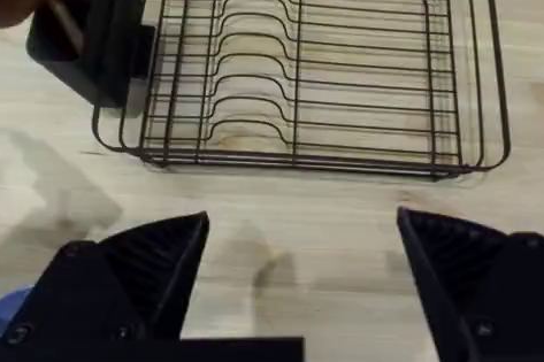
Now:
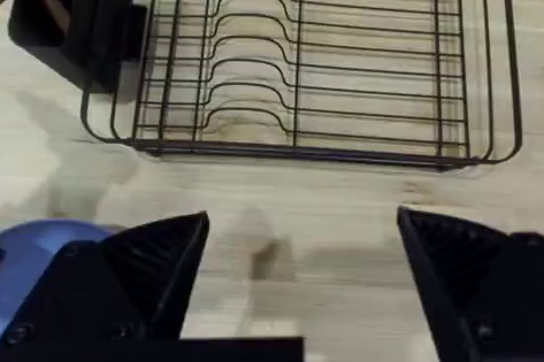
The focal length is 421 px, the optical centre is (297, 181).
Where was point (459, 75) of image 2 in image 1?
[450, 90]
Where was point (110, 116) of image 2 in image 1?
[119, 128]
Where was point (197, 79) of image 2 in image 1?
[201, 95]
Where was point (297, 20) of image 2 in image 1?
[296, 39]
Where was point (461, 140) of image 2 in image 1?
[454, 151]
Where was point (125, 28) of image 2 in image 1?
[135, 45]
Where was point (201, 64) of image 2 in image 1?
[205, 81]
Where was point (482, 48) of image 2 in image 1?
[471, 65]
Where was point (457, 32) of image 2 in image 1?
[447, 50]
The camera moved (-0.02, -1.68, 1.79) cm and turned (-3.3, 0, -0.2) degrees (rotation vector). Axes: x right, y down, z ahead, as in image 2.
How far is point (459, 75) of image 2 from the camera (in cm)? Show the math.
In image 1: (450, 90)
Lens distortion: small
Corrected for the turn = (450, 90) rotated by (3.3, 0, 0.2) degrees = (453, 65)
Parallax in y = 65 − 75 = -10 px
Pixels from centre = 65 − 181 = -116 px
Depth = (focal length × move down − pixels from centre × move ahead) / parallax = (421 × (-1.68) − (-116) × 1.79) / (-10) = (-707.28 − (-207.64)) / (-10) = -499.64 / (-10) = 50.0 cm
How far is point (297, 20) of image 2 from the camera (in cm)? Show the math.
In image 1: (296, 39)
Lens distortion: small
Corrected for the turn = (296, 39) rotated by (3.3, 0, 0.2) degrees = (297, 11)
Parallax in y = 11 − 20 = -9 px, too small to triangulate
Depth ≈ 50.8 cm
